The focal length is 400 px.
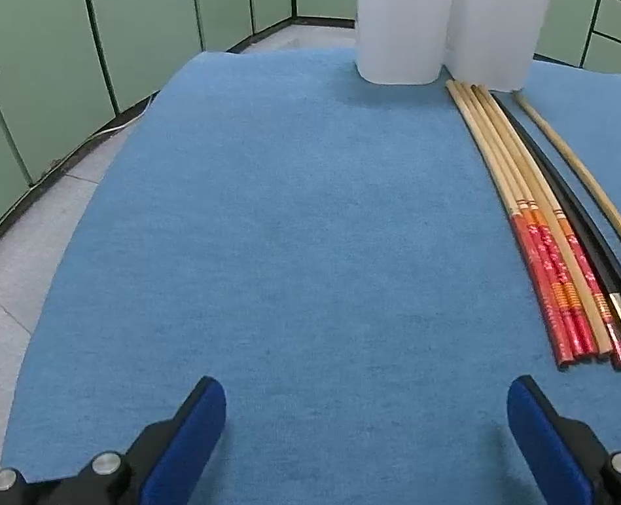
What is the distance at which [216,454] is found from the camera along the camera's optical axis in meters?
0.116

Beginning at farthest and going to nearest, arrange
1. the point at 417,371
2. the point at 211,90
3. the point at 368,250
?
1. the point at 211,90
2. the point at 368,250
3. the point at 417,371

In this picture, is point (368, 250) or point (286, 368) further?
point (368, 250)

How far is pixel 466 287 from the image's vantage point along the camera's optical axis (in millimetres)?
154

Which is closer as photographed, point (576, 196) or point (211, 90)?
point (576, 196)

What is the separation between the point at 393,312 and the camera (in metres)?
0.149

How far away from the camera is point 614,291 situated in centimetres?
13.7

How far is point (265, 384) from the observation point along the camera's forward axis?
0.133 metres

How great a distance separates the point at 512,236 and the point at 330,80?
0.648 ft

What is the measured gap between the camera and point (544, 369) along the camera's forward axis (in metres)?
0.124

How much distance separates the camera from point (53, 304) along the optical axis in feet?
0.546

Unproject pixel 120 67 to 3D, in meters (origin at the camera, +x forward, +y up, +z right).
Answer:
(1.259, 0.682, -0.725)

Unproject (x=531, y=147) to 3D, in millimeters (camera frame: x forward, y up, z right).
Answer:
(216, 67, 134)

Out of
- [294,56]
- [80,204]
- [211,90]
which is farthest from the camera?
[80,204]

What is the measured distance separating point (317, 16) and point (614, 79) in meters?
2.189

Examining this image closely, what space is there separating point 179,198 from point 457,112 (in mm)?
190

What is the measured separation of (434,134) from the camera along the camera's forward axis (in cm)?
23.5

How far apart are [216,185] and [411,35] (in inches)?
6.83

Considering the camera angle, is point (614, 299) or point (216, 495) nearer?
point (216, 495)

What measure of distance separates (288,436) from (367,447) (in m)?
0.026

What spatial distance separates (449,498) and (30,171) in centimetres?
142.3

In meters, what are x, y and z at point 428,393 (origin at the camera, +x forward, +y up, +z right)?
(0.125, -0.047, 0.039)

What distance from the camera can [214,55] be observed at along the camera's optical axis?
375mm
